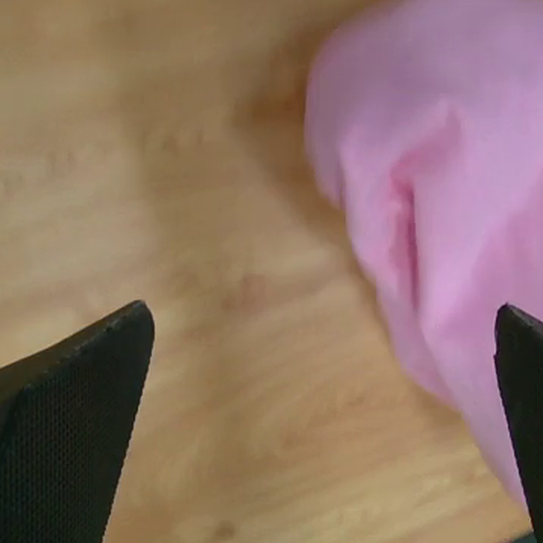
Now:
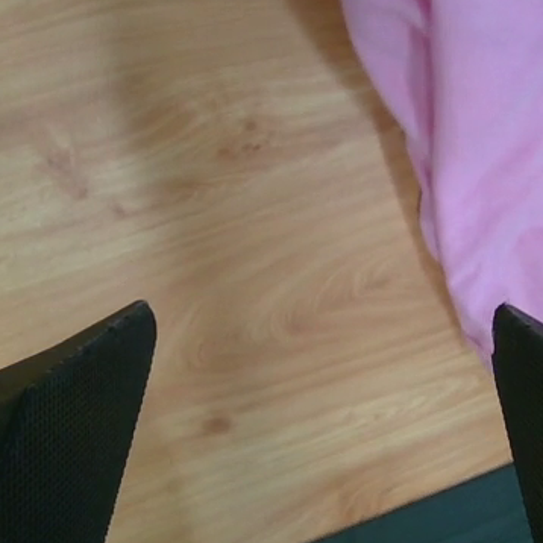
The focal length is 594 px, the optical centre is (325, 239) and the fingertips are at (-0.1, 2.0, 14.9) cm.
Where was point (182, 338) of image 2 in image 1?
[194, 457]
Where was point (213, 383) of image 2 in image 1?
[220, 495]
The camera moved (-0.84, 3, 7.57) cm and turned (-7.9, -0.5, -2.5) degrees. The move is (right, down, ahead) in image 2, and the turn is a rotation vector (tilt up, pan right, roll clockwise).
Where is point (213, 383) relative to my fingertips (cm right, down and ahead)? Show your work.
Match in image 1: (220, 495)
Lens distortion: small, but the point shifts too little to triangulate reliably
Depth by eye ~ 34.0 cm
Right of the camera = (x - centre x) * depth / focal length = (213 - 325) * 34.0 / 594 = -6.4 cm
Down from the camera = (y - centre y) * depth / focal length = (383 - 239) * 34.0 / 594 = 8.2 cm
Offset = (right, down, depth) - fingertips = (-6.4, 8.2, 34.0) - (-0.1, 2.0, 14.9) = (-6.3, 6.2, 19.1) cm
Between the fingers? no
